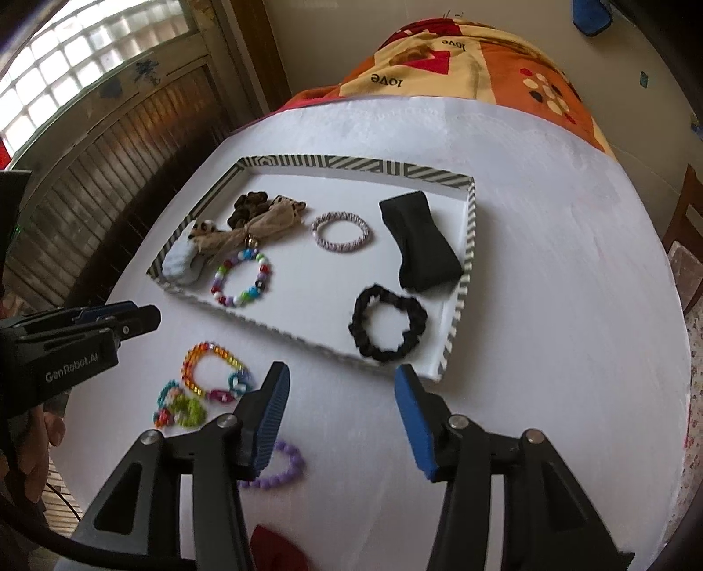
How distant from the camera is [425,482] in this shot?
15.6 cm

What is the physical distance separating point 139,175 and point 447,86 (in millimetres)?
587

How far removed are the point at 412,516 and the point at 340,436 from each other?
86 mm

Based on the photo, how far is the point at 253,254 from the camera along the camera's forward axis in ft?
0.911

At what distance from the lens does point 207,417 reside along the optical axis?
205 millimetres

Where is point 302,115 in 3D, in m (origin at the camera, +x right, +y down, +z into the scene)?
(-0.062, -0.306, 0.369)

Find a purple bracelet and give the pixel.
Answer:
(280, 468)

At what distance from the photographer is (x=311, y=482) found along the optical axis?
16.8cm

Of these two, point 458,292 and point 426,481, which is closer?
point 426,481

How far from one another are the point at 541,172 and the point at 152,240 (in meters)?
0.587

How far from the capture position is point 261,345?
0.762ft

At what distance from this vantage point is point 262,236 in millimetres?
281

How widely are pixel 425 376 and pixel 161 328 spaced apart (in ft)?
0.921

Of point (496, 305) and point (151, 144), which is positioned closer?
point (496, 305)

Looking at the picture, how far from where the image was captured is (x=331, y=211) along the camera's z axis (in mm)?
300

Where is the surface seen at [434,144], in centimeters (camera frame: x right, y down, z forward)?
(12.6, -20.7, 29.9)

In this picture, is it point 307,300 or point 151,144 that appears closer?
point 307,300

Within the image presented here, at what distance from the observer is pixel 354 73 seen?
424 millimetres
